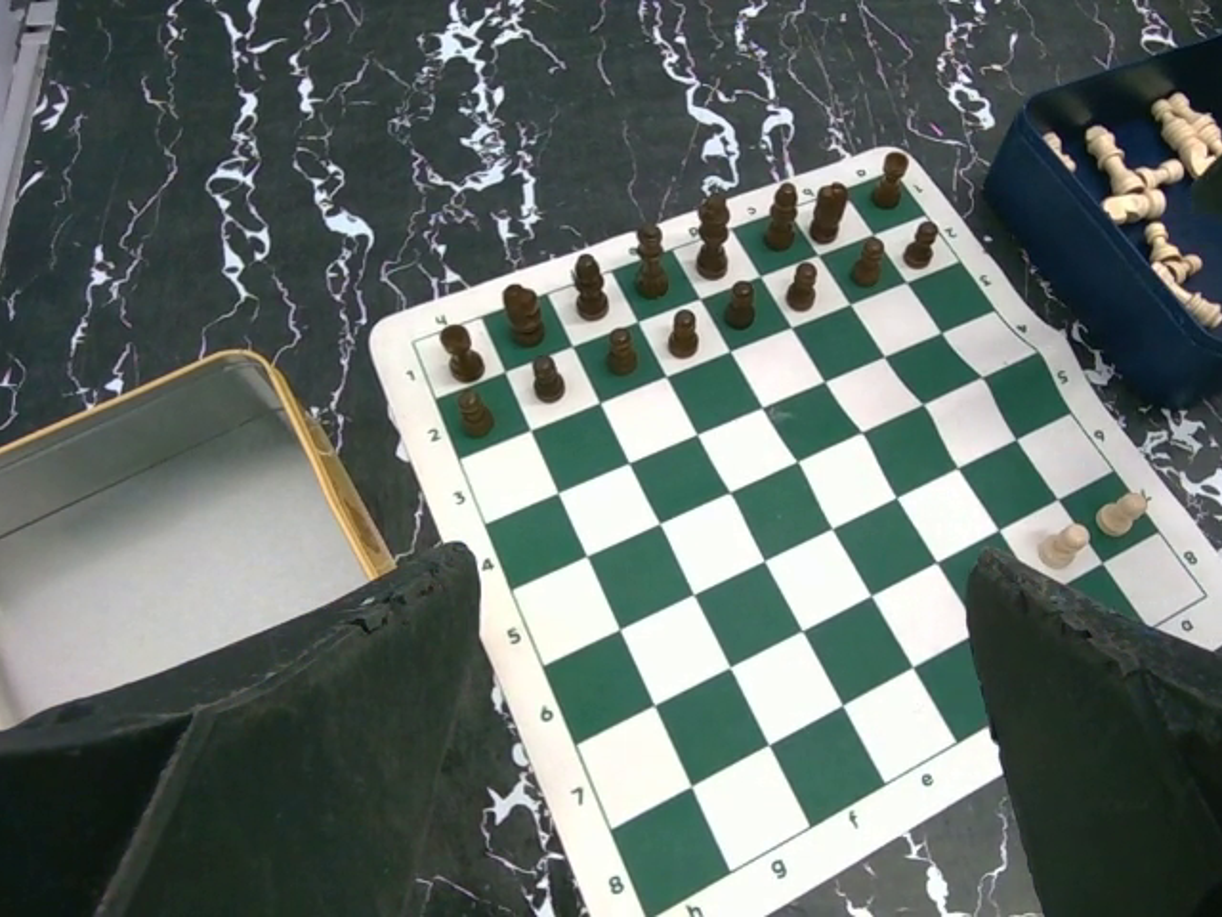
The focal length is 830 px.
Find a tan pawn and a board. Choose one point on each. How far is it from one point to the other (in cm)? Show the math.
Tan pawn: at (1072, 539), depth ≈ 38.0 cm
Board: at (728, 516), depth ≈ 39.6 cm
Gap across the image ≈ 15.9 cm
Depth gap = 39.6 - 38.0 = 1.6 cm
Straight-line distance = √(gap across the image² + depth gap²) = √(15.9² + 1.6²) = 16.0 cm
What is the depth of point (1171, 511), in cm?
41.4
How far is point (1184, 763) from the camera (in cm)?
7.8
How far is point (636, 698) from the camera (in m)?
0.359
